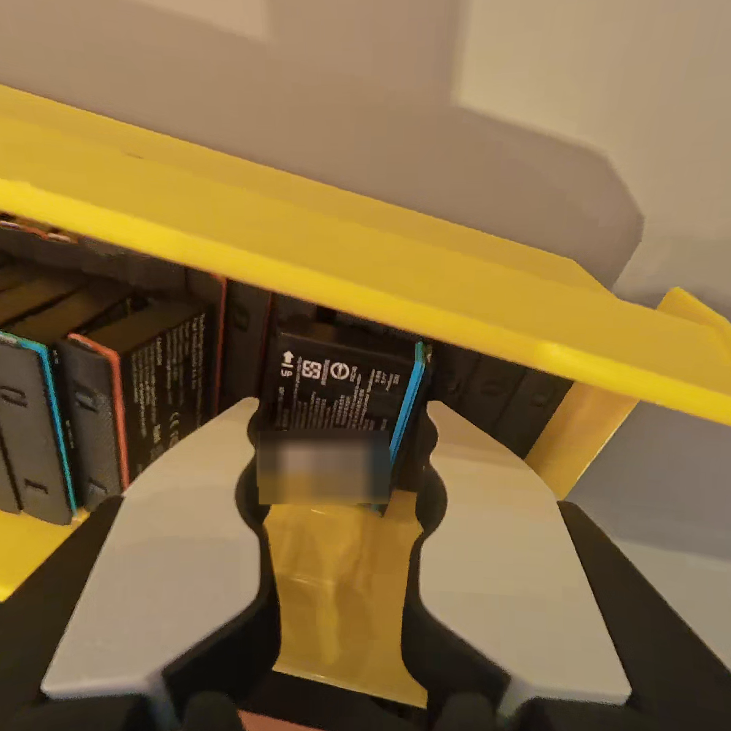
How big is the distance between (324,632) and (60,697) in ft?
0.27

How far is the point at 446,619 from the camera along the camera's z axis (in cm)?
6.5

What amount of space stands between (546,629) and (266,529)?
0.10m

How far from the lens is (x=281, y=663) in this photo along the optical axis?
11.5 cm

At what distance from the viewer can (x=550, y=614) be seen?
67 millimetres

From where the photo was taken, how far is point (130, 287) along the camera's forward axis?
5.17 inches

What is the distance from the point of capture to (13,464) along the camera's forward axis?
0.12 metres

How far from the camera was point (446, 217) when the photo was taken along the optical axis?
16.3cm

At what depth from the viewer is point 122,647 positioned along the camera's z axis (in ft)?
0.19

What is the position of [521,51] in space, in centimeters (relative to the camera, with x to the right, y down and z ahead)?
(3.9, -7.7, 14.3)

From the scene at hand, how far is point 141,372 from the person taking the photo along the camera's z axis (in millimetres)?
115

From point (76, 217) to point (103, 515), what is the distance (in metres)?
0.05

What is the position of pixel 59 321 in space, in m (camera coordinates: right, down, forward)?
(-0.070, -0.008, 0.112)

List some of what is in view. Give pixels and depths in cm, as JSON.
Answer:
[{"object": "yellow bin", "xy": [331, 262], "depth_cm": 7.2}]
